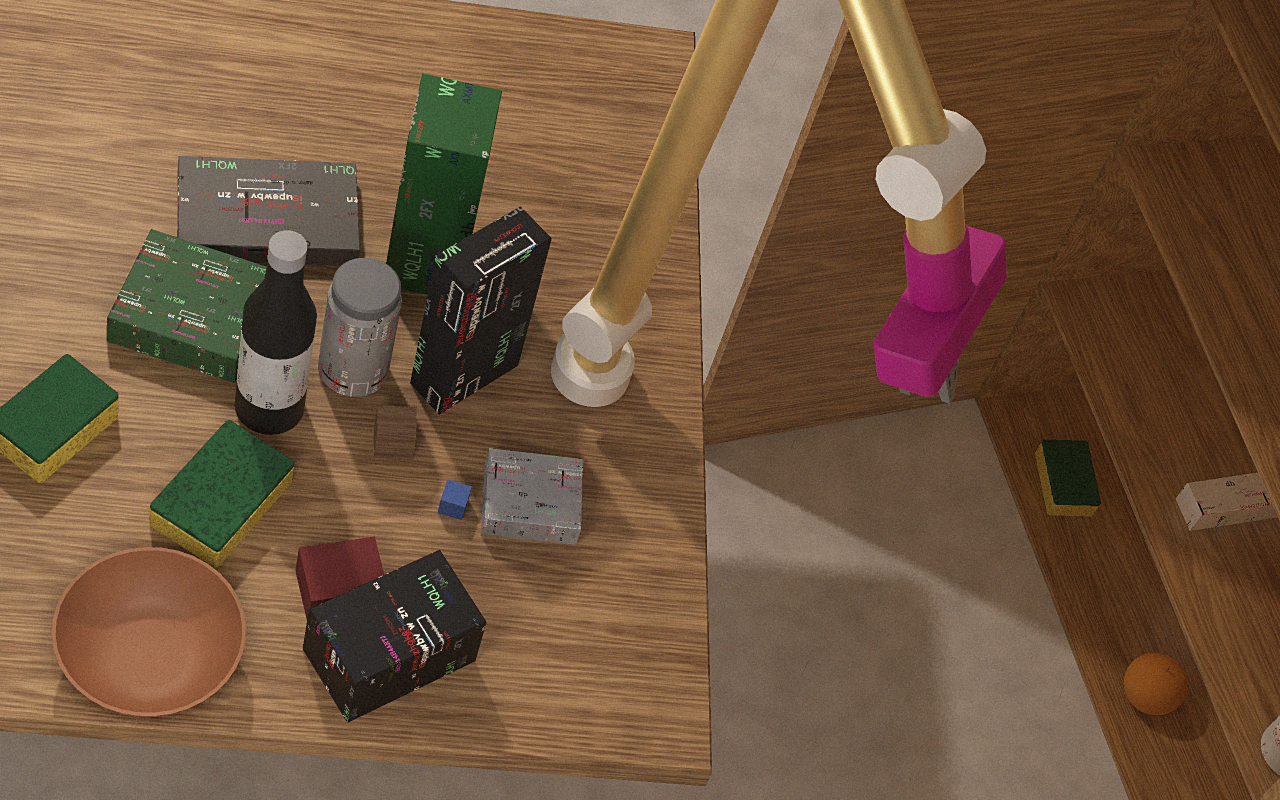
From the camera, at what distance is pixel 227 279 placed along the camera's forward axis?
2088 mm

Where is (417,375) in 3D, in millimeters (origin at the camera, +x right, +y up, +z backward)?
(-195, 21, -2090)

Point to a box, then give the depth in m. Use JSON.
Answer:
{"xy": [479, 309], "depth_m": 1.990}

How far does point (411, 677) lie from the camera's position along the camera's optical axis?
191.7cm

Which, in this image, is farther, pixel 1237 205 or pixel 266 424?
pixel 1237 205

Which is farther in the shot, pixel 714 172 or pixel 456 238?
pixel 714 172

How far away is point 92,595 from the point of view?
6.269 ft

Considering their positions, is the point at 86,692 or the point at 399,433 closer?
the point at 86,692

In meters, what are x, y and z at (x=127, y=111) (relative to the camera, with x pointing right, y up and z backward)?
(-0.476, 0.268, -2.216)

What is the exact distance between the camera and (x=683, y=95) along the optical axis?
180.1 centimetres

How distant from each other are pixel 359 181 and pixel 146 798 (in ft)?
2.546

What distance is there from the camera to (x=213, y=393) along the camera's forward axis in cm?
206.5

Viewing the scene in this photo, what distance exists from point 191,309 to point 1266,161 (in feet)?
4.207

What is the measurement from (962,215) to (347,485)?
62.4 centimetres

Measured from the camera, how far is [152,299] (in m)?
2.062

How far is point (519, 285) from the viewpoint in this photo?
2012 millimetres

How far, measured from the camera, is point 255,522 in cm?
199.6

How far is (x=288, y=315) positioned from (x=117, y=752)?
0.862 m
